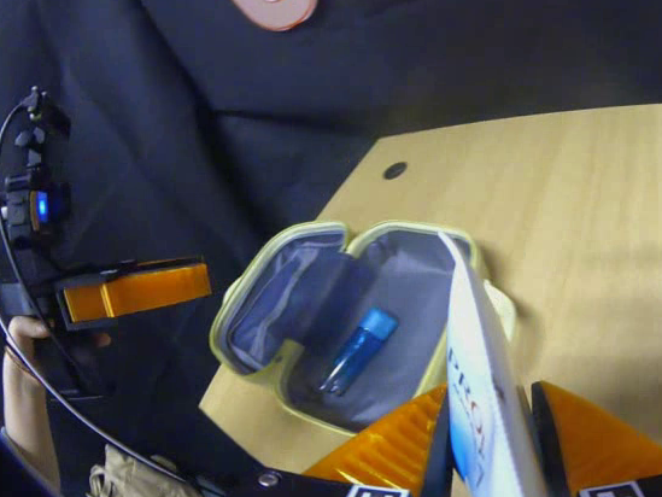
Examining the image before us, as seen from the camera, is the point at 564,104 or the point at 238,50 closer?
the point at 564,104

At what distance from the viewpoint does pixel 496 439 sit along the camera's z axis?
80mm

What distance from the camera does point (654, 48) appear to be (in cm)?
30.9

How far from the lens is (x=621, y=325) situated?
0.944ft

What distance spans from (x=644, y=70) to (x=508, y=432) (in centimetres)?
57.7

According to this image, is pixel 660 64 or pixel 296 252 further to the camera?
pixel 296 252

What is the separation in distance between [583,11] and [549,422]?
0.529 meters

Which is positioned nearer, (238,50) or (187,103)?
(238,50)

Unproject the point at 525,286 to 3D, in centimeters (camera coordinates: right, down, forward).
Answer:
(21.6, 5.2, 39.4)

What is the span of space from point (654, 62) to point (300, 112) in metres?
0.728

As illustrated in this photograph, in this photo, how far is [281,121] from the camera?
2.996ft

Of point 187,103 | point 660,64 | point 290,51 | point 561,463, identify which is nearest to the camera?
point 561,463

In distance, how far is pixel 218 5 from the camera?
61.0 cm

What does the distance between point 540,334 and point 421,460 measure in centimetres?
31.9

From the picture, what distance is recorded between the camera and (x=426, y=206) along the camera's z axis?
61.5 centimetres

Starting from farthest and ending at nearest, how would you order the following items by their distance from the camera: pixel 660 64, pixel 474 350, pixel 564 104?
pixel 564 104
pixel 660 64
pixel 474 350

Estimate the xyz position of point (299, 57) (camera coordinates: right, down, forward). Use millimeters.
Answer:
(-93, -406, 671)

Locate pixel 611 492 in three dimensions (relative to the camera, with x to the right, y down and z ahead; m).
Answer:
(0.051, 0.063, 0.051)

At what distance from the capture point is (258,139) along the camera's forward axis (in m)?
0.996

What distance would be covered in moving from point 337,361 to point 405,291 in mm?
137

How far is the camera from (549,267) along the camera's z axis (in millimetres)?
389

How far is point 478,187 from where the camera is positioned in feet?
1.850

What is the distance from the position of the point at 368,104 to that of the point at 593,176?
468 mm
